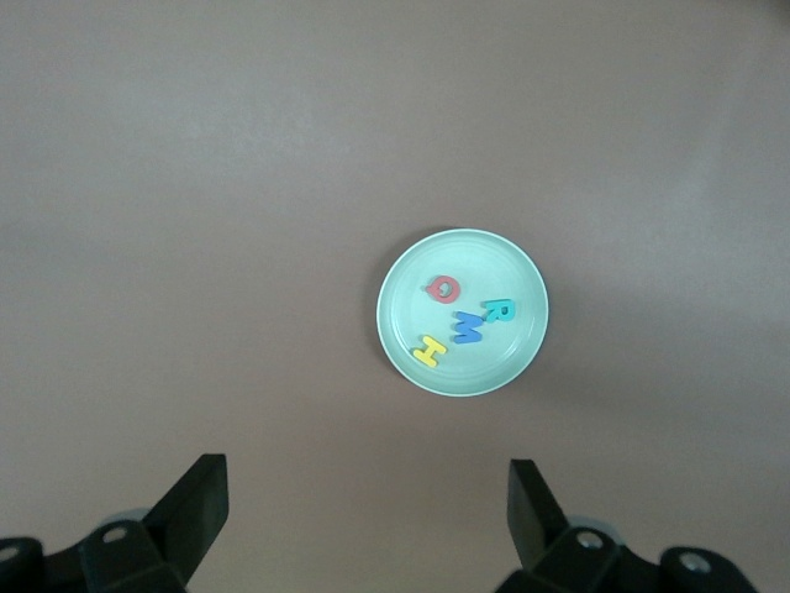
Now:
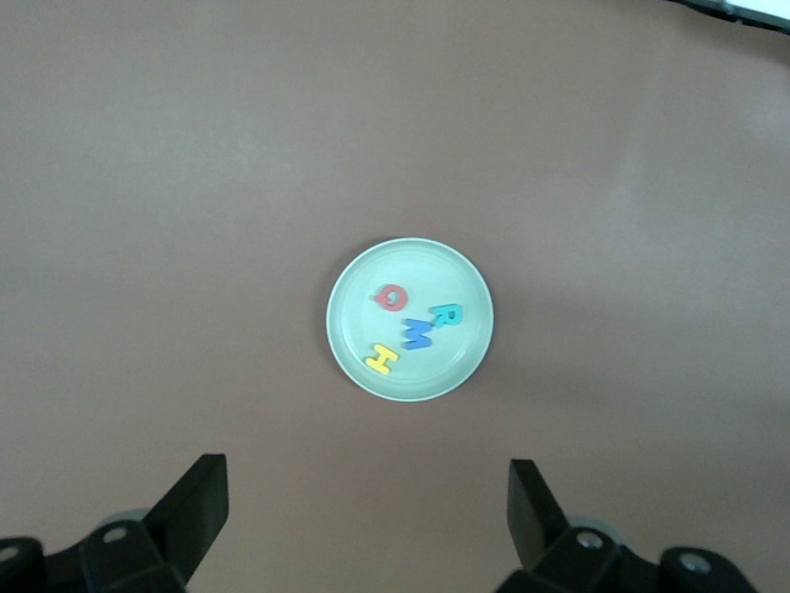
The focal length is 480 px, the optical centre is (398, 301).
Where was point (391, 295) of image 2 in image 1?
[444, 287]
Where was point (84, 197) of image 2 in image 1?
[139, 170]
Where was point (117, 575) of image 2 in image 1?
on the gripper
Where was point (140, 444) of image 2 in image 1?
[182, 421]
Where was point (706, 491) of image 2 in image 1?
[756, 508]
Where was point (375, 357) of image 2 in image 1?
[423, 349]
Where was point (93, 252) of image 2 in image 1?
[145, 227]
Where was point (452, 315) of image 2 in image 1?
[505, 311]
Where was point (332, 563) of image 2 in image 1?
[365, 552]
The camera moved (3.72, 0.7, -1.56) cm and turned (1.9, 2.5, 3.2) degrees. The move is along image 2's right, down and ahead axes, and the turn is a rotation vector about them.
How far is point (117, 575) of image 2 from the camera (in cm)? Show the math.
In image 1: it moves with the camera, so can't triangulate
Depth ≈ 8.8 cm
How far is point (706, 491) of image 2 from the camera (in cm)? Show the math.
In image 1: (756, 508)
Lens distortion: small
Without the rotation = (756, 508) rotated by (-1.9, -2.5, -3.2) degrees = (740, 501)
Shift in x = 740 - 706 = 34 px
Pixels from centre = 740 - 398 = 342 px
Depth = (focal length · move right - pixels from centre · move ahead) / shift = (480 · 3.72 - 342 · (-1.56)) / 34 = (1785.6 - (-533.52)) / 34 = 2319.12 / 34 = 68.2 cm
